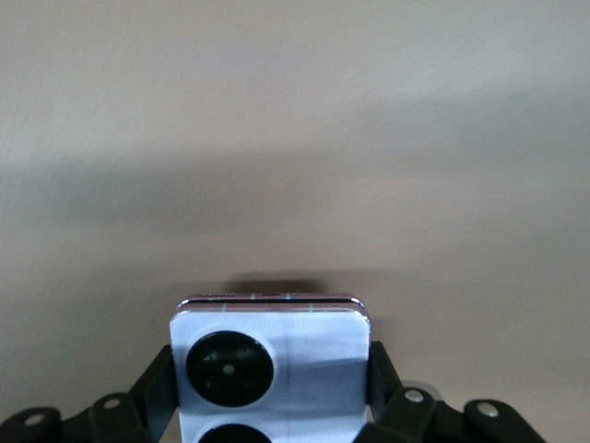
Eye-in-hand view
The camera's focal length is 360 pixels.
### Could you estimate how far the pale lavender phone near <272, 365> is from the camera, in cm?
12.4 cm

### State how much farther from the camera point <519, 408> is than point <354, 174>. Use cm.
2.9 cm

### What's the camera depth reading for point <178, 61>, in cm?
14.2 cm

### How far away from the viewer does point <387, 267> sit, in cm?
16.4 cm

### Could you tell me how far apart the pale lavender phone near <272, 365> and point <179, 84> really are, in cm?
11.4 cm

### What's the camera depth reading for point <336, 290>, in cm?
16.6 cm

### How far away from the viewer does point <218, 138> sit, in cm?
14.9 cm

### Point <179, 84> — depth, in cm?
14.4 cm

